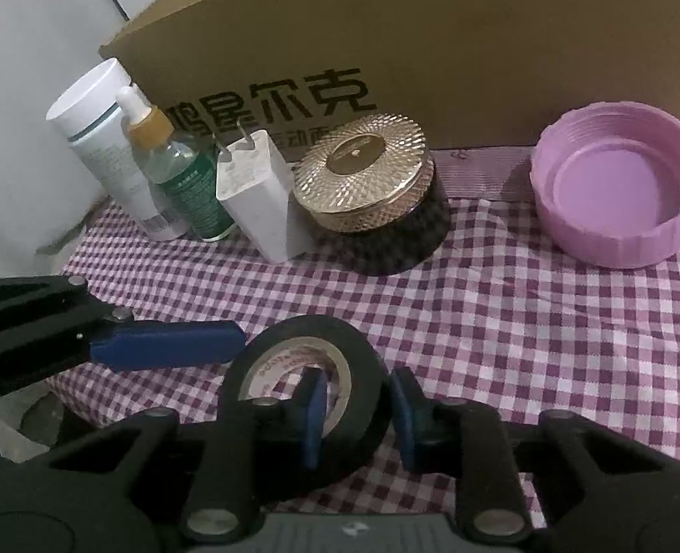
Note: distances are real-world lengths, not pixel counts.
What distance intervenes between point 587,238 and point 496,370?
0.060m

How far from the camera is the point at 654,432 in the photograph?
13.0cm

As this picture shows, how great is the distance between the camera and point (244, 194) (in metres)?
0.212

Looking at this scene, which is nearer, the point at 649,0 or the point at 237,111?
the point at 649,0

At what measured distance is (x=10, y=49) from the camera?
0.847 meters

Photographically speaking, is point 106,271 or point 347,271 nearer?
point 347,271

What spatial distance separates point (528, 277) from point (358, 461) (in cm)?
9.8

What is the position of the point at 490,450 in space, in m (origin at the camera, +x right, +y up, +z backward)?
(0.026, -0.030, -0.078)

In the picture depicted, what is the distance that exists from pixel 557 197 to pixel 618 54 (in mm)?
68

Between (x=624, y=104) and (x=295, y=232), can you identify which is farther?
(x=295, y=232)

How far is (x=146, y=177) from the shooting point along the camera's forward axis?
10.20 inches

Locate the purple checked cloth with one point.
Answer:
(643, 355)

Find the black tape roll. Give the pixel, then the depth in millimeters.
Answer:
(368, 383), 153 millimeters

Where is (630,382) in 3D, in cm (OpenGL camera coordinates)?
(9.9, -3.7, -14.3)

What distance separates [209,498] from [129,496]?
13 mm

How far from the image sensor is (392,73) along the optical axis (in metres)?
0.214

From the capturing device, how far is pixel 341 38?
20.4 centimetres

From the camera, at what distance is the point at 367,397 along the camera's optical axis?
15.0 cm

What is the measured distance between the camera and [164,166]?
23.9cm
